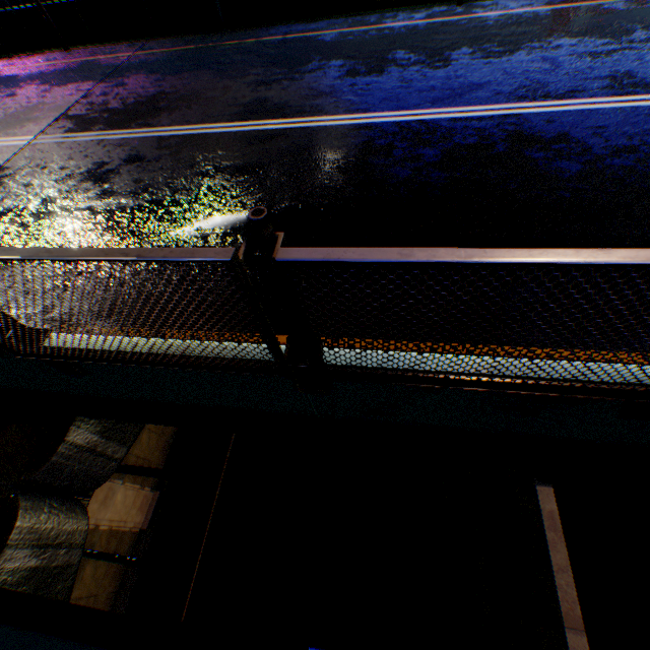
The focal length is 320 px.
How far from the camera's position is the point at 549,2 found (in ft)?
32.7

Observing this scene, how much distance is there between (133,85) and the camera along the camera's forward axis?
402 inches

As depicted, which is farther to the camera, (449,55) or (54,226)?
(449,55)

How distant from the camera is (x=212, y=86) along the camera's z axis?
9383 mm

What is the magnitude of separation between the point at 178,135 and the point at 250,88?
2.66m

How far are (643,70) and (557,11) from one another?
441cm

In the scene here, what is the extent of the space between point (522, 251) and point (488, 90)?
842cm

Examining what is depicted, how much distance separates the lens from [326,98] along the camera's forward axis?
8.09 m

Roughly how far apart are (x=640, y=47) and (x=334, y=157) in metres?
7.94

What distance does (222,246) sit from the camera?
542 centimetres

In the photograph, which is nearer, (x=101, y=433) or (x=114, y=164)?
(x=101, y=433)

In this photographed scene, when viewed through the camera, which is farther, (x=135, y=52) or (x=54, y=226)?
(x=135, y=52)

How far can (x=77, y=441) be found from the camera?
5.39 m

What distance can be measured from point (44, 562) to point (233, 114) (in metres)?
9.69

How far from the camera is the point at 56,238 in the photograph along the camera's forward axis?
6.11 metres

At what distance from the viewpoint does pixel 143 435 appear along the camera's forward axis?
59.2ft

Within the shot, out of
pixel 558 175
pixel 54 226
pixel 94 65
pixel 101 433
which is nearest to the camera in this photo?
pixel 558 175

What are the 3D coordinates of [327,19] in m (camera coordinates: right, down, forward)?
(0.09, -10.90, 11.61)

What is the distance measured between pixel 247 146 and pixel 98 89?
288 inches

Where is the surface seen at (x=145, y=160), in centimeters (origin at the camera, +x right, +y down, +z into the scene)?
(-407, -373, 738)

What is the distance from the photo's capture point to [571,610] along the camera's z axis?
3602mm

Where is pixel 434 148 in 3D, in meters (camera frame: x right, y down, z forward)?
(2.11, -3.41, 6.28)

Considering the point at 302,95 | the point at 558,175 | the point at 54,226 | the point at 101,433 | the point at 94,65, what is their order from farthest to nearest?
the point at 94,65 → the point at 302,95 → the point at 54,226 → the point at 101,433 → the point at 558,175
